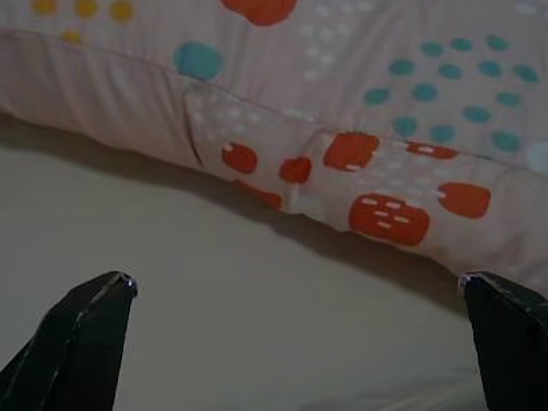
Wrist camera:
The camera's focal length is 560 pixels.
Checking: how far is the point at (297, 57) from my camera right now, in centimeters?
33.8 cm
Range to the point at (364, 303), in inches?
14.5 in
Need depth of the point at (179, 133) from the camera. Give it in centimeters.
35.0 cm
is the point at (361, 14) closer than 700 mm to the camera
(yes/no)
yes
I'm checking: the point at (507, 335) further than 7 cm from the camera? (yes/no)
yes
